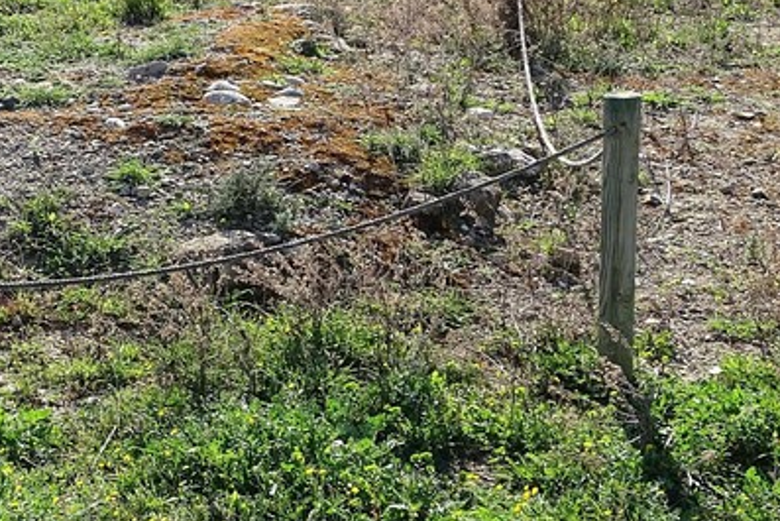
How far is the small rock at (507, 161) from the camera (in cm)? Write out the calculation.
Edges: (481, 169), (533, 156)
Actual size ≈ 28.4 cm
Apparent size = √((533 − 481)² + (169 − 156)²) = 54 px
Focal length ≈ 1490 px
Distance from the camera = focal length × actual size / apparent size = 1490 × 28.4 / 54 = 783.6 cm
